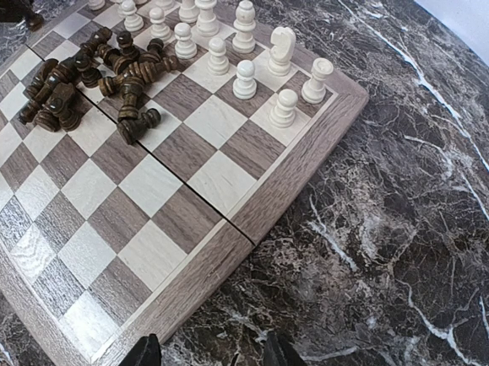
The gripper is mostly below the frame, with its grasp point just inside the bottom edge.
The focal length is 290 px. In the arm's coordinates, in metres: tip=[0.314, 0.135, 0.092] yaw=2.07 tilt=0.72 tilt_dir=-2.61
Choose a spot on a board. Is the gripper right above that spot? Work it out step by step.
Board: at (105, 236)
Going straight down, the gripper lands at: (216, 320)
Error right in the picture ~ -0.065 m
Error up in the picture ~ 0.050 m
Picture right, in the arm's axes = (cos(yaw), sin(yaw)) = (cos(2.07), sin(2.07)) = (-0.479, 0.878)
Picture up, in the arm's axes = (-sin(yaw), cos(yaw)) = (-0.878, -0.479)
Move = error right * picture right + error up * picture up = -0.065 * (-0.479, 0.878) + 0.050 * (-0.878, -0.479) = (-0.013, -0.081) m
New position = tip + move = (0.314, 0.135) + (-0.013, -0.081) = (0.301, 0.054) m
Length of the move = sqrt((-0.013)**2 + (-0.081)**2) = 0.082 m
Lined up (within 0.02 m)? 0.082 >= 0.02, so no
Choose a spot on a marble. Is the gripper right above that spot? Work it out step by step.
Marble: at (369, 271)
Going straight down, the gripper lands at: (216, 320)
Error right in the picture ~ 0.106 m
Error up in the picture ~ 0.025 m
Picture right, in the arm's axes = (cos(yaw), sin(yaw)) = (cos(2.07), sin(2.07)) = (-0.479, 0.878)
Picture up, in the arm's axes = (-sin(yaw), cos(yaw)) = (-0.878, -0.479)
Move = error right * picture right + error up * picture up = 0.106 * (-0.479, 0.878) + 0.025 * (-0.878, -0.479) = (-0.073, 0.081) m
New position = tip + move = (0.314, 0.135) + (-0.073, 0.081) = (0.241, 0.216) m
Length of the move = sqrt((-0.073)**2 + 0.081**2) = 0.109 m
Lined up (within 0.02 m)? 0.109 >= 0.02, so no
